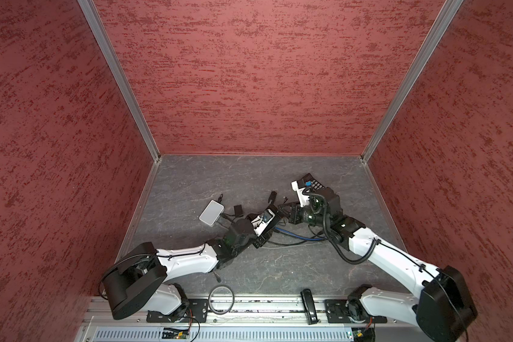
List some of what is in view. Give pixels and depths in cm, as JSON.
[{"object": "black ethernet cable", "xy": [224, 215], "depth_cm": 98.0}, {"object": "blue ethernet cable", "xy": [284, 231], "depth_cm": 94.7}, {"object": "black power adapter with cord", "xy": [238, 209], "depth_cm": 100.7}]
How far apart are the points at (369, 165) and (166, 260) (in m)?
1.202
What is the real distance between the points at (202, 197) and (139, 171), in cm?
35.5
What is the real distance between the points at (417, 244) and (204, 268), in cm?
86.0
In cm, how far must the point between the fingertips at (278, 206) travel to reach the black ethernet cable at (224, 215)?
29.2
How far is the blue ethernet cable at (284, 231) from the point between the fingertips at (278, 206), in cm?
20.0
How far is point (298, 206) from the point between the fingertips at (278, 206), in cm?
10.7
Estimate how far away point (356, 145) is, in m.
1.227
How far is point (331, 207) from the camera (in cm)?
60.9
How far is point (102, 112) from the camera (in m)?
0.826
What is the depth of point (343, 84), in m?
0.948
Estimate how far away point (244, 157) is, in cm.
124.3
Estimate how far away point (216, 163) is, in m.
1.211
